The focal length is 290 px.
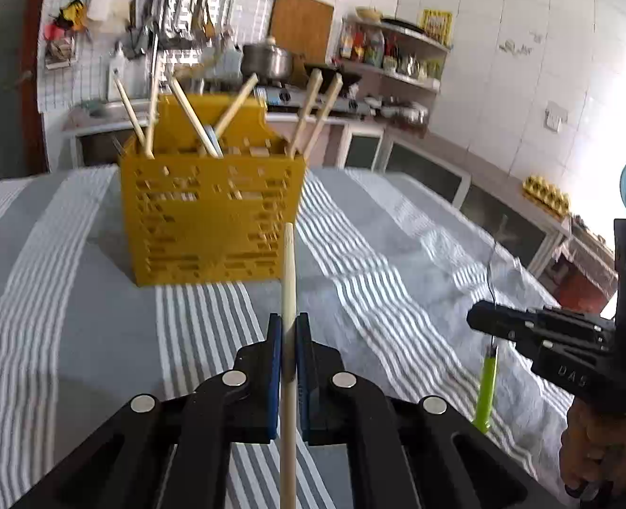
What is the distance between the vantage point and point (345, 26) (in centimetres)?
152.5

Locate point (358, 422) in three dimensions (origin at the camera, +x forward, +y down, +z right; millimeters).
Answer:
(62, 41, 12)

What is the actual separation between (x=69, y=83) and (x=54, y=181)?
41.83 inches

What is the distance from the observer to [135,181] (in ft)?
0.61

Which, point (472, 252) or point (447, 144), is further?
point (447, 144)

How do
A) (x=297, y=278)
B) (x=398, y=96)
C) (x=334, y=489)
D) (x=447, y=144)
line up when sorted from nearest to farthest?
(x=334, y=489)
(x=297, y=278)
(x=447, y=144)
(x=398, y=96)

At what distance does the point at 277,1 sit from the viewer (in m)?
1.17

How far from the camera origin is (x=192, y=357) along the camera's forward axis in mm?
202

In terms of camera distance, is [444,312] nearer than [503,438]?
No

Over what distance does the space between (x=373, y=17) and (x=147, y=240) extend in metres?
2.01

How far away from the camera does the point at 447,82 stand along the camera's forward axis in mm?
1625

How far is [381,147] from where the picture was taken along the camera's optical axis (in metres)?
1.56

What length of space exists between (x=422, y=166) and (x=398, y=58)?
89.2 centimetres

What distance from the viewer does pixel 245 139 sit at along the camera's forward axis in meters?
0.27

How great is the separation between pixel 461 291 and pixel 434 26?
2161 millimetres

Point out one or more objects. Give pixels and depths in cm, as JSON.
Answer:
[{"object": "single wooden chopstick", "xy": [289, 277], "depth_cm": 13.6}, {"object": "yellow slotted utensil holder", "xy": [212, 215], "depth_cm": 23.0}]

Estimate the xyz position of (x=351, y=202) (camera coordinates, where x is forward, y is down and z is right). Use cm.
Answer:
(48.3, -8.7, 6.5)

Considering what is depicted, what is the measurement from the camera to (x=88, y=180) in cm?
35.3
